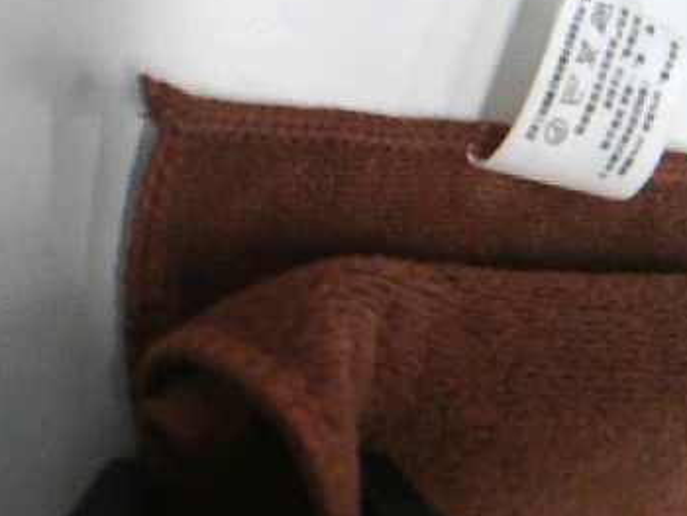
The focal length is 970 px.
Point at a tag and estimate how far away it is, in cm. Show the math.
Location: (593, 83)
Edge pixels: (548, 184), (646, 16)
Apparent size = √((646 − 548)² + (184 − 16)²) = 194 px
Real size ≈ 2.9 cm
Depth = focal length × real size / apparent size = 970 × 2.9 / 194 = 14.5 cm
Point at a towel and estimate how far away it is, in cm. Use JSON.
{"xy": [558, 375], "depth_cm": 13.4}
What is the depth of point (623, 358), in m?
0.139
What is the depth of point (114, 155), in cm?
12.3
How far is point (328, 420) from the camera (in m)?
0.098
